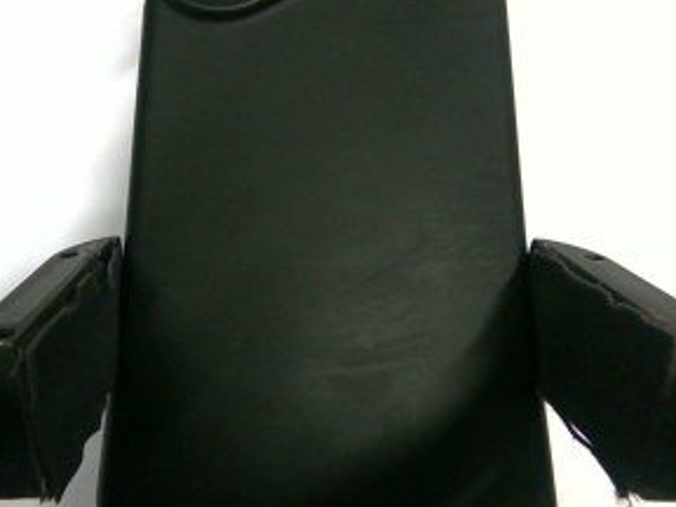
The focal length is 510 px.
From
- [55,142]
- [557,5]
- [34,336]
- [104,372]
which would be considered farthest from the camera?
[557,5]

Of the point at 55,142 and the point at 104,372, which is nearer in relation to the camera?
the point at 104,372

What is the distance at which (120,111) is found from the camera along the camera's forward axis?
0.441ft

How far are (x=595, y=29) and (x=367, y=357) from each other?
133 mm

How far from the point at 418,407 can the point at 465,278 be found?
25mm

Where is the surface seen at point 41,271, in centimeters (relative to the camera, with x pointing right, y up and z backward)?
(-4.9, -0.3, -7.9)

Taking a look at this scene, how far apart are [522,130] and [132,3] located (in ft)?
0.39

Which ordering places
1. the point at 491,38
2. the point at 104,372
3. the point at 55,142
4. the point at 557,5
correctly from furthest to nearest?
1. the point at 557,5
2. the point at 55,142
3. the point at 491,38
4. the point at 104,372

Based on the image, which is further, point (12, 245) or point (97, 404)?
point (12, 245)

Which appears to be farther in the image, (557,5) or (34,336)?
(557,5)

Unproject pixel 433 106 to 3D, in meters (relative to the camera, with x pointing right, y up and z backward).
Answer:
(0.018, 0.029, -0.103)

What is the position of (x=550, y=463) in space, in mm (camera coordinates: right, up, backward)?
(37, -37, -94)

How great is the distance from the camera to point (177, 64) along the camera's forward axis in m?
0.10

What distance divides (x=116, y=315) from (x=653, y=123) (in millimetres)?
152

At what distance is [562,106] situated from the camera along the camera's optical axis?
6.02 inches

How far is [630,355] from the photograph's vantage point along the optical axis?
0.08 metres

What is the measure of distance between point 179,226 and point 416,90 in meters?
0.05

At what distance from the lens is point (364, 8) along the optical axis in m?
0.11

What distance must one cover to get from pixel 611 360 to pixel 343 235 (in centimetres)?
4.6

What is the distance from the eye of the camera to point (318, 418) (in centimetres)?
8.9

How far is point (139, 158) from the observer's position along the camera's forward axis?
97mm

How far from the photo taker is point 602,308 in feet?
0.27

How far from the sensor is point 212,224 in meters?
0.10
